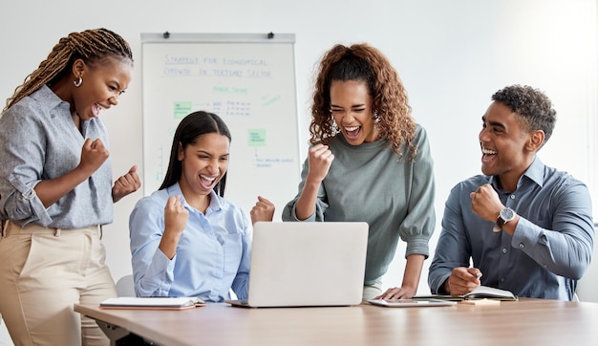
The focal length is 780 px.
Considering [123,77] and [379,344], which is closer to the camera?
[379,344]

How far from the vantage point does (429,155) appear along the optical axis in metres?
2.55

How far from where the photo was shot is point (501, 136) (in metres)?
2.71

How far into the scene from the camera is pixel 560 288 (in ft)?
8.32

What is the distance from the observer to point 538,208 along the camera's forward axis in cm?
259

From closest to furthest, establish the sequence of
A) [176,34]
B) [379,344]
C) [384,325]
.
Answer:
[379,344] → [384,325] → [176,34]

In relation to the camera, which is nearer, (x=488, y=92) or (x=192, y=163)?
(x=192, y=163)

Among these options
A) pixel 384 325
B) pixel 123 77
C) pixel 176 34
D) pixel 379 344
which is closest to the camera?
pixel 379 344

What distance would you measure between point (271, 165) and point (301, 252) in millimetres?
2137

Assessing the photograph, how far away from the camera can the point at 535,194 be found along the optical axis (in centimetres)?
262

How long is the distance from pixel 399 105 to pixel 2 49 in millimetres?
2382

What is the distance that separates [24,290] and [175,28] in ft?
7.52

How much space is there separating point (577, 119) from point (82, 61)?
324 centimetres

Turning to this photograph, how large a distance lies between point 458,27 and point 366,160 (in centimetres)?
223

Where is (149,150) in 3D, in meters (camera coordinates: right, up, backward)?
(-0.77, 0.12, -3.98)

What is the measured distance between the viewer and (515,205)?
2637 millimetres

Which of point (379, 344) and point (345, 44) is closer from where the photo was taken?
point (379, 344)

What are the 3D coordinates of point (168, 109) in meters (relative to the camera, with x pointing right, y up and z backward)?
(-0.68, 0.33, -4.03)

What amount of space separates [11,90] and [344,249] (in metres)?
2.60

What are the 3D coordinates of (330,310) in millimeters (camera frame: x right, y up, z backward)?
(77, -342, -1934)

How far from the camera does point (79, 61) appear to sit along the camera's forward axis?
7.66 feet

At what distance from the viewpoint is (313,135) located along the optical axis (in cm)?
275

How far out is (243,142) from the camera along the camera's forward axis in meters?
4.09
